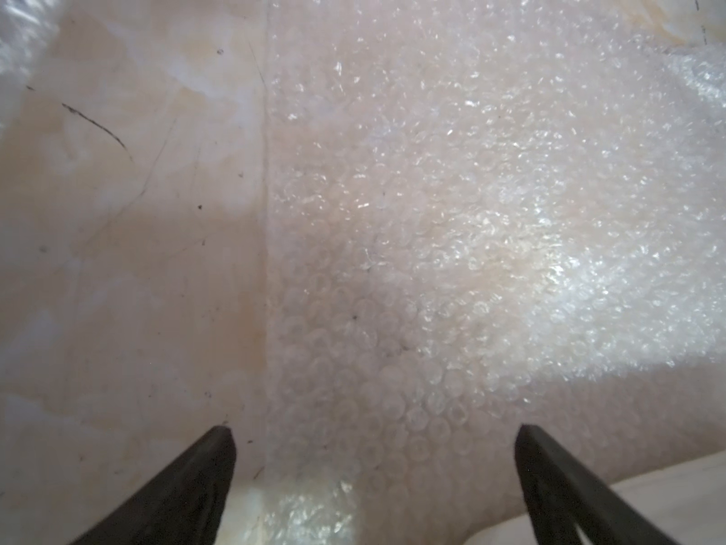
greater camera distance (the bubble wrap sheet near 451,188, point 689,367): point 689,367
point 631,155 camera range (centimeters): 17.1
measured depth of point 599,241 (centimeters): 15.8
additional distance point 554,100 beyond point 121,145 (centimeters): 4.8
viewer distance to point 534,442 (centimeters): 8.5
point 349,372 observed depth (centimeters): 12.2
